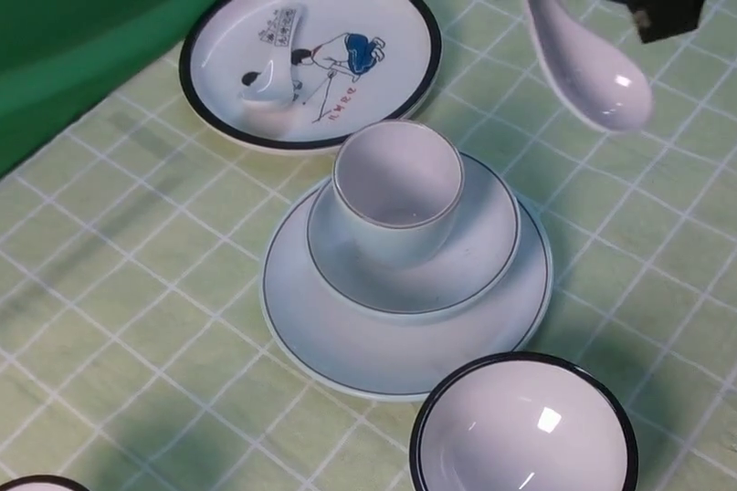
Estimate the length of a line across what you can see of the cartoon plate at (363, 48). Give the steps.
Real size ≈ 18.0 cm
Edge pixels: (180, 77), (434, 77)
Apparent size = 434 − 180 = 254 px
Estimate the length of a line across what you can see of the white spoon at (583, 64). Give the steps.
Real size ≈ 3.3 cm
Edge pixels: (558, 95), (604, 39)
Apparent size = √((604 − 558)² + (95 − 39)²) = 72 px
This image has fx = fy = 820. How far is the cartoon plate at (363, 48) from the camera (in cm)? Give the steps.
Distance from the camera = focal length × real size ÷ apparent size = 820 × 18.0 ÷ 254 = 58.1 cm
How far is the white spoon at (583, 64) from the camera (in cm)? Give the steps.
Distance from the camera = focal length × real size ÷ apparent size = 820 × 3.3 ÷ 72 = 37.6 cm
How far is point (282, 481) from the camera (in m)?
0.457
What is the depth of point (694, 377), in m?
0.481
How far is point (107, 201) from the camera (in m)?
0.557
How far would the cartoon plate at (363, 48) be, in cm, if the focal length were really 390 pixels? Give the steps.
Distance from the camera = focal length × real size ÷ apparent size = 390 × 18.0 ÷ 254 = 27.6 cm
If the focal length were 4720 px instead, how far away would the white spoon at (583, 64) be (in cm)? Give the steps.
Distance from the camera = focal length × real size ÷ apparent size = 4720 × 3.3 ÷ 72 = 216.3 cm
